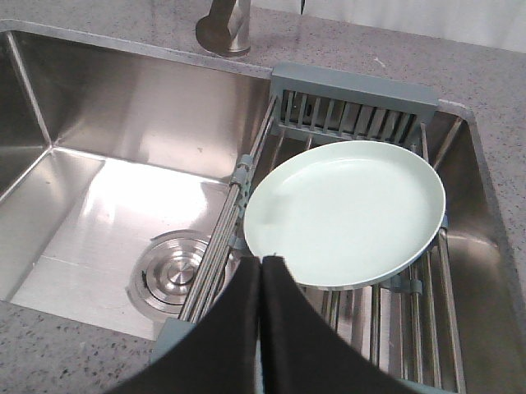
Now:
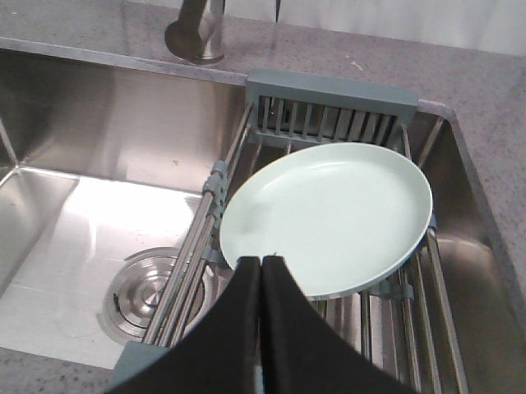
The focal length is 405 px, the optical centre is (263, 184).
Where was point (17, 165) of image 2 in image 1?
[51, 145]
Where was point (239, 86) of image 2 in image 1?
[264, 80]
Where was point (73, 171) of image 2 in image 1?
[100, 153]
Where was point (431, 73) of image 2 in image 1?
[452, 72]
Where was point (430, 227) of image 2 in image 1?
[441, 228]
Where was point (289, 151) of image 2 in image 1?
[310, 145]
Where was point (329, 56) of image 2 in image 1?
[352, 51]
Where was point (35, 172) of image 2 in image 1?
[66, 153]
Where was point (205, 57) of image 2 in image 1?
[232, 49]
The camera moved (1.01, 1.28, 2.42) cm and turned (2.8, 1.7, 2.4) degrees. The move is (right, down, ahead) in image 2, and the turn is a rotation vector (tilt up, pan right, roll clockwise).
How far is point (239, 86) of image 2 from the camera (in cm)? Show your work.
In image 1: (264, 80)
Lens distortion: small
Without the rotation = (264, 80) rotated by (-2.8, -1.7, -2.4) degrees = (248, 101)
Shift in y = 101 - 86 = 15 px
Pixels from centre = 101 - 184 = -83 px
Depth = (focal length · move down - pixels from centre · move ahead) / shift = (405 · 1.28 - (-83) · 2.42) / 15 = (518.4 - (-200.86)) / 15 = 719.26 / 15 = 48.0 cm
